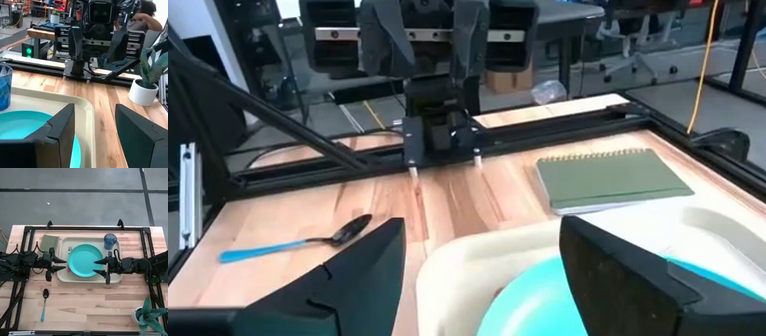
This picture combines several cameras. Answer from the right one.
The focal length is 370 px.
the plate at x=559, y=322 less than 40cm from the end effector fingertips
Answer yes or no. Yes
